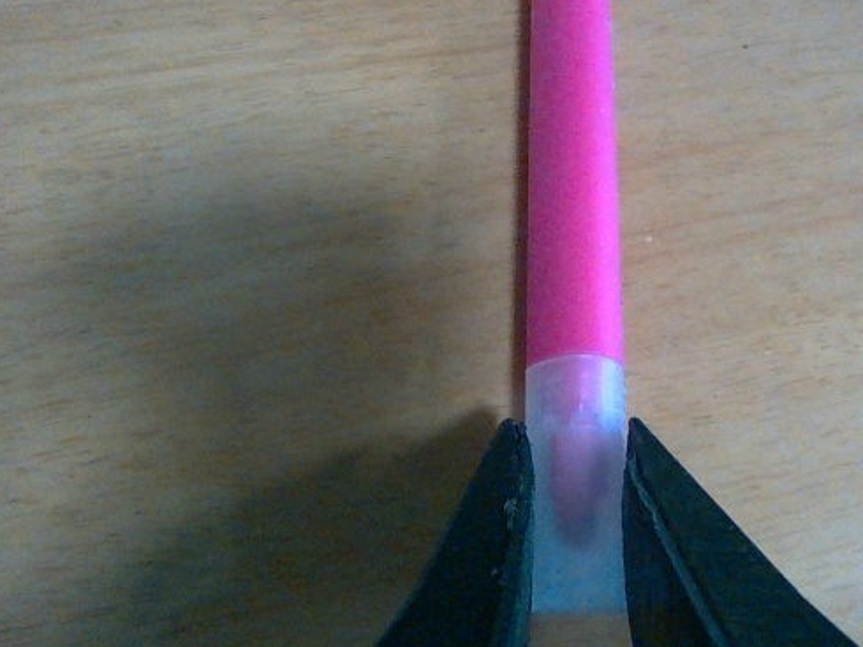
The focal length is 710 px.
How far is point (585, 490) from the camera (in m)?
0.097
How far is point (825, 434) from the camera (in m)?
0.122
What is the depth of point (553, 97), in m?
0.125
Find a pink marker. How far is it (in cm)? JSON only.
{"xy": [573, 383], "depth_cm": 10.3}
